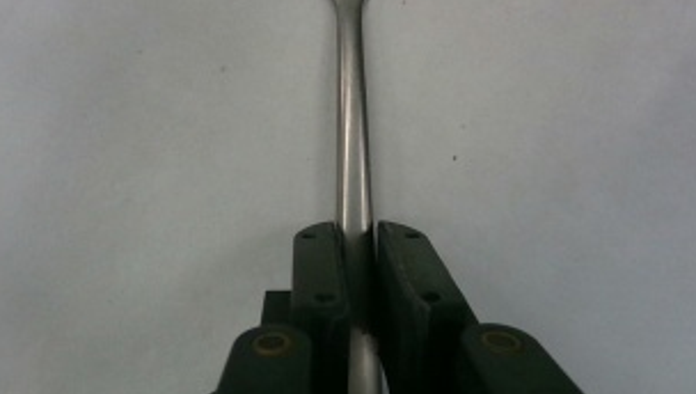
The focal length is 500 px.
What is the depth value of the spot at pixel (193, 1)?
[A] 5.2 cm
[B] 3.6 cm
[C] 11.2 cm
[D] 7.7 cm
[C]
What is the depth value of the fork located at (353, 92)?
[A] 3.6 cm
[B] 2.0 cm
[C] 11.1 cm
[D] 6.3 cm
[C]
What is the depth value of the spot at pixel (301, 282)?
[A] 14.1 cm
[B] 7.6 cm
[B]
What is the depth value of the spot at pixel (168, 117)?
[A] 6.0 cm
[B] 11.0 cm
[B]
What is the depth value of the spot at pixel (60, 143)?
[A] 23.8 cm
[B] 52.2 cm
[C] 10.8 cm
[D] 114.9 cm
[C]
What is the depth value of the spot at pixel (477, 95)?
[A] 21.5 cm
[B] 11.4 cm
[B]
